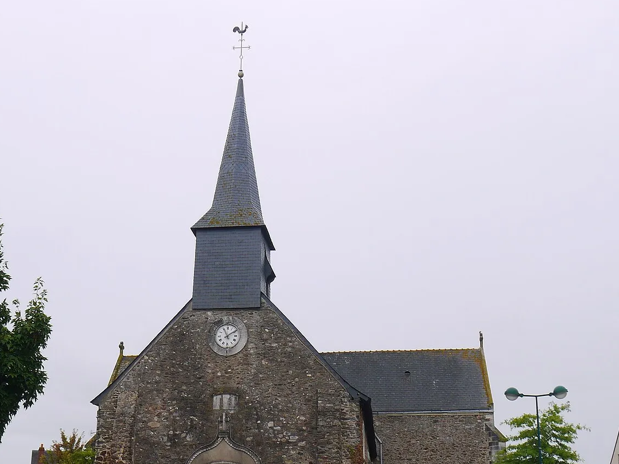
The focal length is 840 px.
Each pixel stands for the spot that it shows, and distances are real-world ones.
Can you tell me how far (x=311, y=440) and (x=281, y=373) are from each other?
6.81ft

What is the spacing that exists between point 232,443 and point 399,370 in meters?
16.9

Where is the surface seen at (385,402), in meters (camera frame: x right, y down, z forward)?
(3.40, 7.66, 37.29)

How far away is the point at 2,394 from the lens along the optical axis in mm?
12642

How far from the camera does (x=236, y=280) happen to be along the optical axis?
25.0 m

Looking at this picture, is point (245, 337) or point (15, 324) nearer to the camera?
point (15, 324)

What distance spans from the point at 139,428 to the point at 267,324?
4684 mm

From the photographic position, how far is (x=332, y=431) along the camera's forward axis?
2293cm

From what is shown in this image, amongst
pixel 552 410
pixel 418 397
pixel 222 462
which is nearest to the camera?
pixel 222 462

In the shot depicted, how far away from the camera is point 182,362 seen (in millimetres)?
24228

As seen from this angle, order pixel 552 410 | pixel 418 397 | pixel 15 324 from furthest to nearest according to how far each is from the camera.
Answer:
pixel 418 397 → pixel 552 410 → pixel 15 324

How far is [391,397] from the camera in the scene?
3750 centimetres

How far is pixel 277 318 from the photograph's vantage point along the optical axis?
24553 millimetres

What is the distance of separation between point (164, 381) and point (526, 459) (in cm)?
1170

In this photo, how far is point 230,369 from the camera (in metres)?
24.0

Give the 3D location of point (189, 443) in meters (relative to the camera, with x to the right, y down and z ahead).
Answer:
(-3.38, 5.97, 23.36)

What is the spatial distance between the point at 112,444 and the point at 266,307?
19.2 feet

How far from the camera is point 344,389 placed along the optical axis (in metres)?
23.4

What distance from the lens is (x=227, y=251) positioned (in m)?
25.5

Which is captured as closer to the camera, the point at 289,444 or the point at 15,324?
the point at 15,324

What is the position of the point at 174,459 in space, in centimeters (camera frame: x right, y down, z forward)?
(-379, 639, 2327)

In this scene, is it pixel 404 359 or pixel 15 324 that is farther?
pixel 404 359

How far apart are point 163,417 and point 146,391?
3.02 feet
